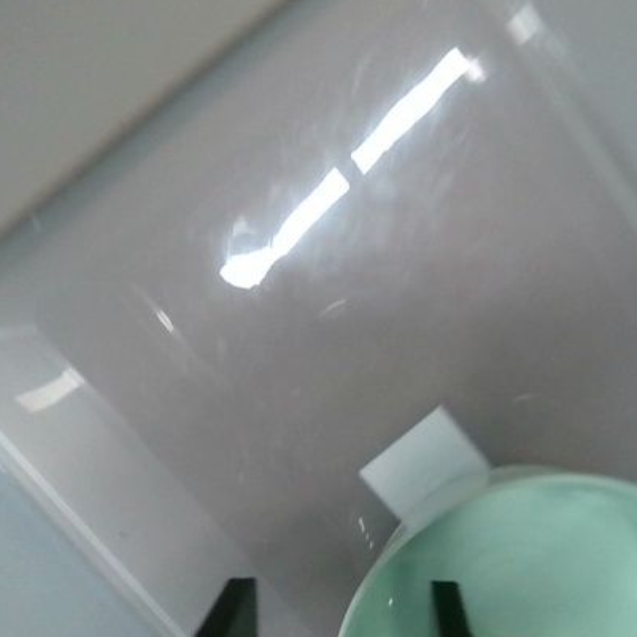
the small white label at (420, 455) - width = 2.2 cm.
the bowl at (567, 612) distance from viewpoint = 21.7 cm.
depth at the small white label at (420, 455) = 20.6 cm.
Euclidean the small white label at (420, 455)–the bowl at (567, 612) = 7.9 cm.
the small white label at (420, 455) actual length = 3.6 cm.
